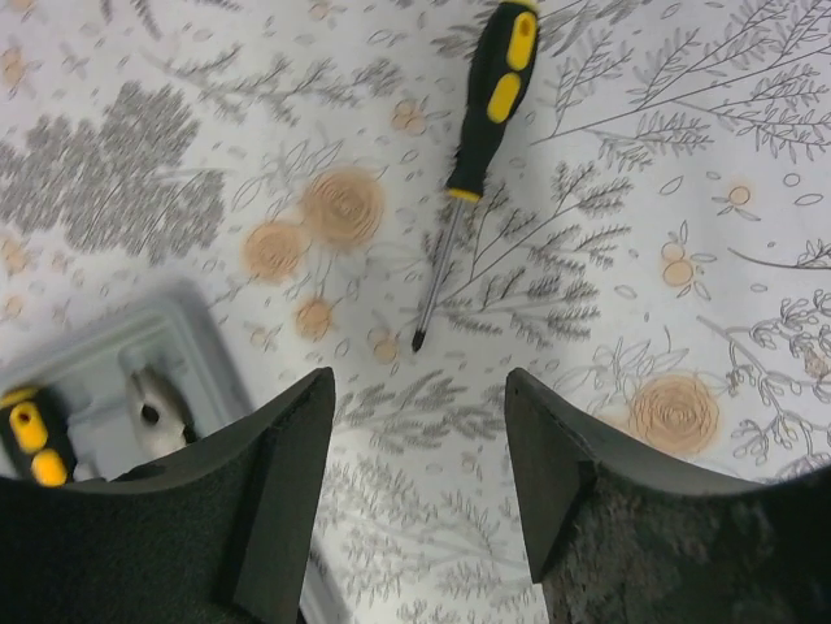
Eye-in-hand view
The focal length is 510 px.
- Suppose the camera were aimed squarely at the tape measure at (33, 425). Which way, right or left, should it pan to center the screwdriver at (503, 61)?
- right
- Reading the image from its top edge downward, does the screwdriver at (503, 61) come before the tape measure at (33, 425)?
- yes
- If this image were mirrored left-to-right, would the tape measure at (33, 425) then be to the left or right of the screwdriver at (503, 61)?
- right
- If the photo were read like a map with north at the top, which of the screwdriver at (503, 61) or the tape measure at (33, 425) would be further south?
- the tape measure
